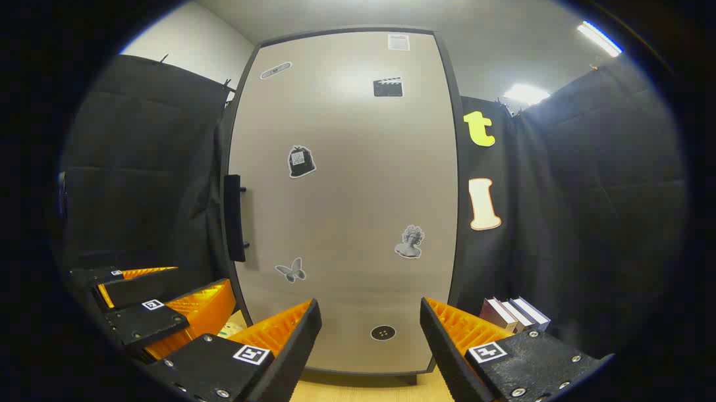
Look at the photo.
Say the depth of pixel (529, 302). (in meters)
Approximately 0.585 m.
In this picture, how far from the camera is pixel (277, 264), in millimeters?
It's about 317 mm away.
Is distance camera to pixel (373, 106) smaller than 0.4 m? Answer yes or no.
yes
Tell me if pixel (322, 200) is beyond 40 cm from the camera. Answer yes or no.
no
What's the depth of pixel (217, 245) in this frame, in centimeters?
88.8 cm from the camera.
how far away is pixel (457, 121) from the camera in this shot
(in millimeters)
It's roughly 267 mm from the lens.
